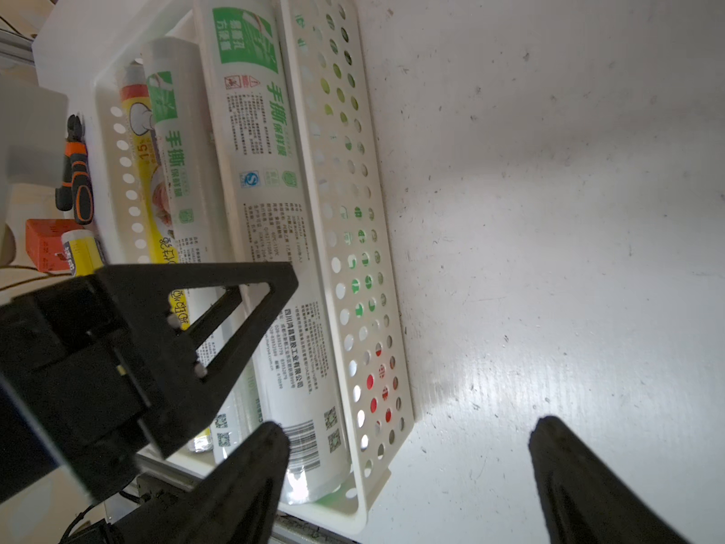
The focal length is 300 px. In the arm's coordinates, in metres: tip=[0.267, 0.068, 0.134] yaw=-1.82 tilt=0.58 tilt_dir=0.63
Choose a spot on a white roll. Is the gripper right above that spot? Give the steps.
White roll: pixel (238, 36)
Spot straight below the gripper: (486, 328)
Offset right in the picture ≈ -0.127 m
Offset up in the picture ≈ 0.164 m
Picture right, in the arm's axes = (cos(yaw), sin(yaw)) = (cos(-1.82), sin(-1.82)) = (-0.247, -0.969)
Picture up, in the arm's axes = (-sin(yaw), cos(yaw)) = (0.969, -0.247)
Move = offset right × picture right + offset up × picture up = -0.127 × (-0.247, -0.969) + 0.164 × (0.969, -0.247) = (0.190, 0.083) m
Goal = tip + move = (0.267, 0.068) + (0.190, 0.083) = (0.457, 0.151) m
Length of the move = √(0.190² + 0.083²) = 0.207 m
Lined up (within 0.02 m)? 0.207 ≥ 0.02, so no
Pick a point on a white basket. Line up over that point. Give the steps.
White basket: pixel (340, 168)
Spot straight below the gripper: (486, 328)
Offset right in the picture ≈ -0.082 m
Offset up in the picture ≈ 0.098 m
Picture right, in the arm's axes = (cos(yaw), sin(yaw)) = (cos(-1.82), sin(-1.82)) = (-0.247, -0.969)
Picture up, in the arm's axes = (-sin(yaw), cos(yaw)) = (0.969, -0.247)
Move = offset right × picture right + offset up × picture up = -0.082 × (-0.247, -0.969) + 0.098 × (0.969, -0.247) = (0.115, 0.055) m
Goal = tip + move = (0.267, 0.068) + (0.115, 0.055) = (0.382, 0.123) m
Length of the move = √(0.115² + 0.055²) = 0.127 m
Lined up before the move (within 0.02 m)? 0.127 ≥ 0.02, so no
